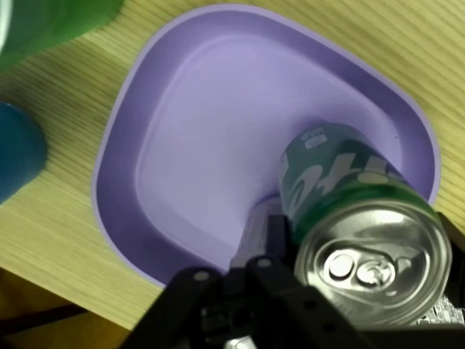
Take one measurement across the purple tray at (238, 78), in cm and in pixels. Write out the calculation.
Real span: about 17.4 cm
Opposite edges: (93, 178), (388, 80)
Apparent span = sqrt((388 - 93)^2 + (178 - 80)^2) = 311 px
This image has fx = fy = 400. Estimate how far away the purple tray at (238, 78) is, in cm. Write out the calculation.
Depth = focal length * real span / apparent span = 400 * 17.4 / 311 = 22.4 cm
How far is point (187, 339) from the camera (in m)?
0.100
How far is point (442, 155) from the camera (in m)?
0.248
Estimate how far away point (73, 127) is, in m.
0.256
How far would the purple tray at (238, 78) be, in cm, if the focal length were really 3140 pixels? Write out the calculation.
Depth = focal length * real span / apparent span = 3140 * 17.4 / 311 = 175.7 cm
